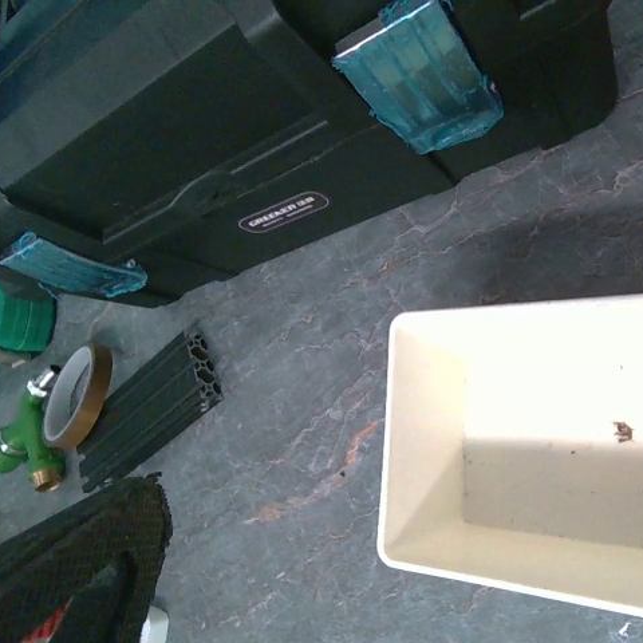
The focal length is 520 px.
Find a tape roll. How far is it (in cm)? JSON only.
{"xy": [66, 434], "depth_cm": 41.5}
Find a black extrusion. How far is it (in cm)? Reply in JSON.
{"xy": [173, 389], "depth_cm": 38.5}
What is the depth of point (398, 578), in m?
0.287
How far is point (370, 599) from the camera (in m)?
0.292
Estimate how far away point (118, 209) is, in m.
0.281
